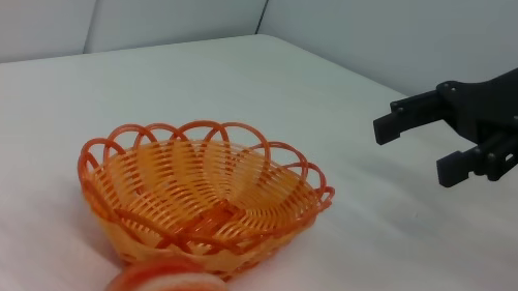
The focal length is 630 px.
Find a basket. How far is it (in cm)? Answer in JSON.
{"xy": [204, 198], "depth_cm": 40.9}
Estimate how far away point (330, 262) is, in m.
0.40
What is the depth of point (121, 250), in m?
0.32
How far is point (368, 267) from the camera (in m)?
0.41
